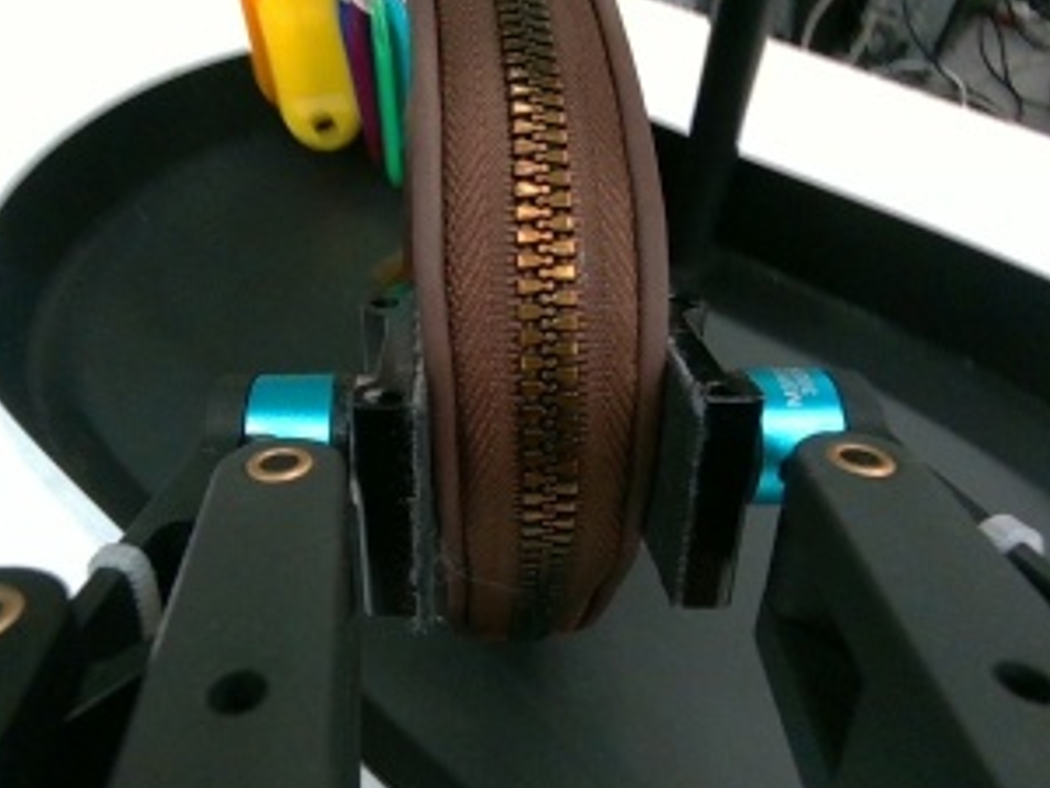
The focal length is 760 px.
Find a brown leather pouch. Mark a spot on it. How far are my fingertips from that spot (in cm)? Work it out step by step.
Where the fingertips would meet: at (524, 432), depth ≈ 11.2 cm
Brown leather pouch: at (533, 187), depth ≈ 8.8 cm
Forward = object depth - fingertip depth = 8.8 - 11.2 = -2.4 cm
Right of the fingertips ≈ -0.1 cm
Down from the fingertips ≈ -3.0 cm
Total distance = sqrt(forward^2 + right^2 + down^2) = sqrt((-2.4)^2 + (-0.1)^2 + (-3.0)^2) = 3.8 cm
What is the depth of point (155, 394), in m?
0.185
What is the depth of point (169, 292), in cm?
20.5
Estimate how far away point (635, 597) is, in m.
0.149
